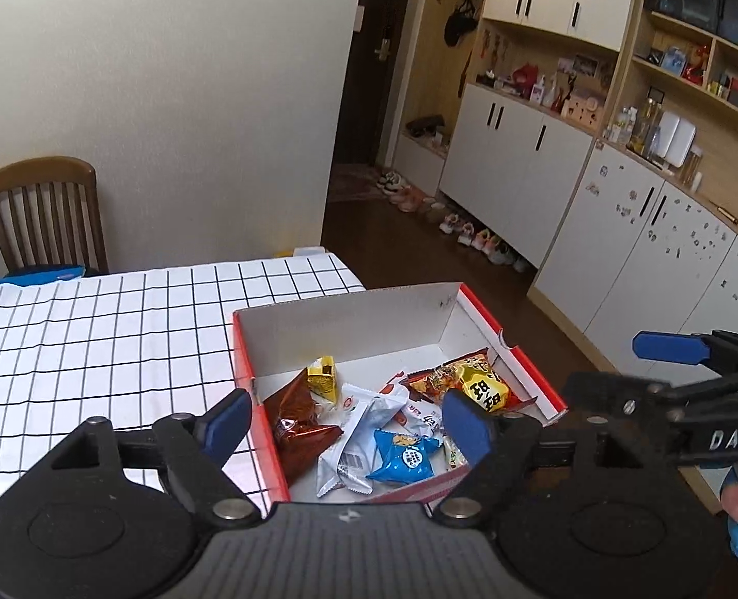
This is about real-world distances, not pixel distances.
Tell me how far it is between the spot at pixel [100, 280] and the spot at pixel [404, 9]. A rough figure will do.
294 cm
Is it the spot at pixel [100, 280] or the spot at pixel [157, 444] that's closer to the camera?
the spot at pixel [157, 444]
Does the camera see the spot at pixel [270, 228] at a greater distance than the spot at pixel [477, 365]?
yes
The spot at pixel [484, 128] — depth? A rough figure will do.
209 cm
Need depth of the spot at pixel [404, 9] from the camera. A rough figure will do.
233 cm
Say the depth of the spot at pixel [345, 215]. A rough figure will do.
242 cm
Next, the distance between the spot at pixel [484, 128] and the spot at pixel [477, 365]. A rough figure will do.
211 cm
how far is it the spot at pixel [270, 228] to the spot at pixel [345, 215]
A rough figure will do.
114 cm
